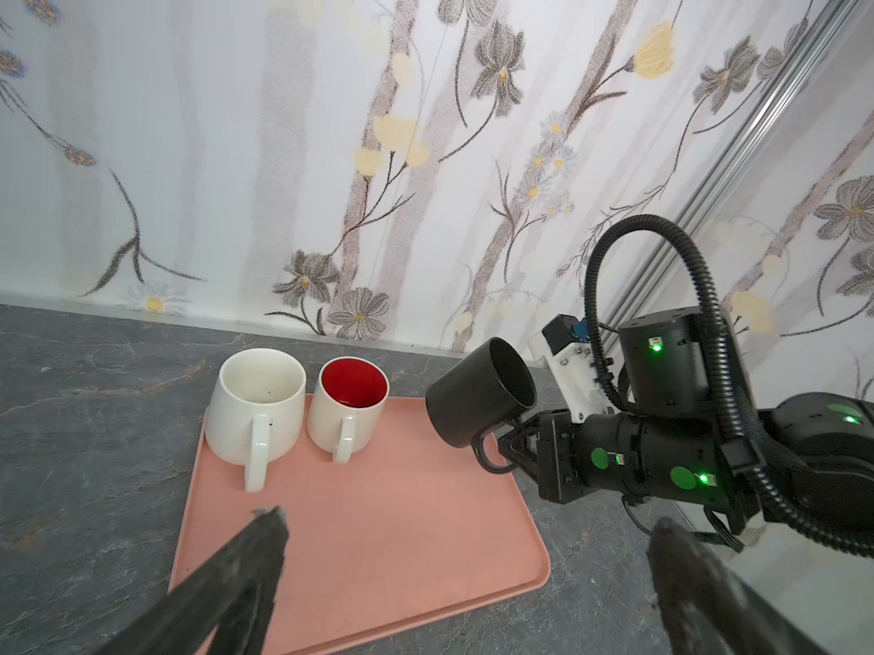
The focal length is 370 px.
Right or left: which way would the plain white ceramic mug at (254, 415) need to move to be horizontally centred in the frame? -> Right.
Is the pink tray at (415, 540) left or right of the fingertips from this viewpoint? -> Left.
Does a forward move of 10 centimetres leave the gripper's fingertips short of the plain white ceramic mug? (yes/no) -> Yes.
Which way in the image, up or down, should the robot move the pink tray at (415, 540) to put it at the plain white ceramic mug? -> Up.
